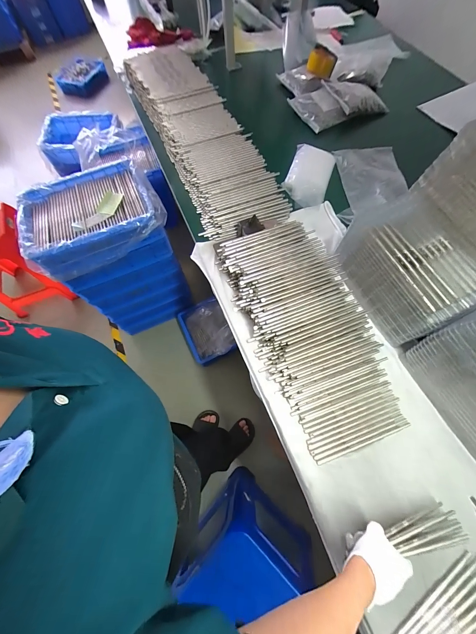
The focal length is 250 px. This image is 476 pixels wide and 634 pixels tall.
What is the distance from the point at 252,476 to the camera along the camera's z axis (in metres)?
1.08

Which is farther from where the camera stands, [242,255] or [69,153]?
[69,153]

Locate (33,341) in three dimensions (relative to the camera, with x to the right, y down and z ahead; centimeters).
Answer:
(-19.6, 2.3, 24.3)

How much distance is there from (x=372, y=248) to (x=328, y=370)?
27.7 cm

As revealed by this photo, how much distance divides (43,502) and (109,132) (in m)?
1.75

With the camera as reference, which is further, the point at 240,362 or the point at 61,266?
the point at 240,362

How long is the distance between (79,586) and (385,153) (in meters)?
1.12

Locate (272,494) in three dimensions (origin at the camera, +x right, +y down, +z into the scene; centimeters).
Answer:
(14.0, 72.2, 103.0)

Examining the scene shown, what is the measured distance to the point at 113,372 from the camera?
10.99 inches

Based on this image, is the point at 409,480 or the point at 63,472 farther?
the point at 409,480

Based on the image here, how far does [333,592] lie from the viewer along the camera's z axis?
0.30 m

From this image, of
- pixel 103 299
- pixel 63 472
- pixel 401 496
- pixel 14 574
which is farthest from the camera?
pixel 103 299

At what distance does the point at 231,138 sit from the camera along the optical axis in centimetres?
81.0

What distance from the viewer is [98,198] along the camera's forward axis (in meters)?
0.87

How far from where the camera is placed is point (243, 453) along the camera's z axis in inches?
45.06

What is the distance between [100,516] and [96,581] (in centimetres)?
3.2

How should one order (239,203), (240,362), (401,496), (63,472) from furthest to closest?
(240,362) > (239,203) > (401,496) > (63,472)

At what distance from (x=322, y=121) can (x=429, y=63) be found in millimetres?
444

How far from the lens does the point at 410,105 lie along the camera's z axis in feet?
3.04

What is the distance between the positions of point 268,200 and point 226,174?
0.16 m

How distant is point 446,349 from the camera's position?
1.533 feet

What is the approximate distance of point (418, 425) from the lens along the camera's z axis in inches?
20.50

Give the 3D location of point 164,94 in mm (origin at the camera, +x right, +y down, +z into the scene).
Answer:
(-254, -768, 875)
